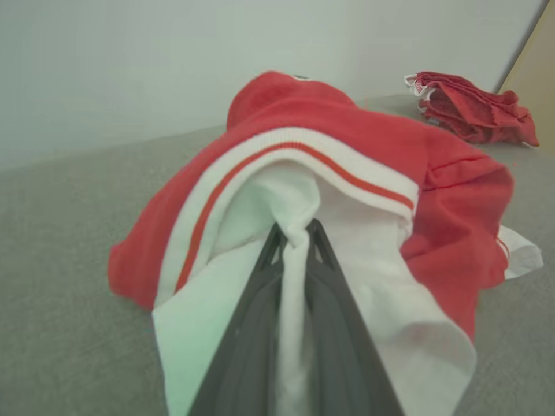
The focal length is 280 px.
Input: If I'm looking through this camera, how far away is point [235, 69] in cm? No need to be exact. Reply in plain English.
Output: Around 46 cm.
Input: what is distance between point [539, 396] and point [71, 121]
Answer in cm. No need to be exact. Reply in plain English.
Output: ~52 cm
Input: From the camera's point of view, is point [303, 67] more than 20 cm away? Reply YES or NO.
Output: YES
Input: please estimate depth for point [551, 182]
Answer in cm. No need to be exact. Reply in plain English.
Output: About 32 cm.
Input: Can you measure point [303, 67] to point [235, 69] in cm? No need to be exact. Reply in plain English.
Output: Approximately 14 cm.
